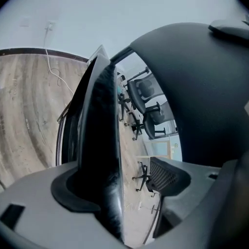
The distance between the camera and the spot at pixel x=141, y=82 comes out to one hundred twenty-four centimetres.
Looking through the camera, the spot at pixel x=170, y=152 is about one hundred eighteen centimetres away.
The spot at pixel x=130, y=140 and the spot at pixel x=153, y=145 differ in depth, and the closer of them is the spot at pixel x=130, y=140.
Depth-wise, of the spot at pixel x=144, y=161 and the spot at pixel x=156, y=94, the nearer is the spot at pixel x=156, y=94.
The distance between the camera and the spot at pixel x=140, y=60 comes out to seventy-five centimetres.
